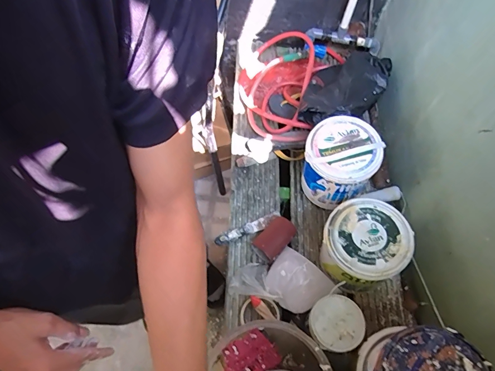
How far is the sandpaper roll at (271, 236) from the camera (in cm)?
92.0
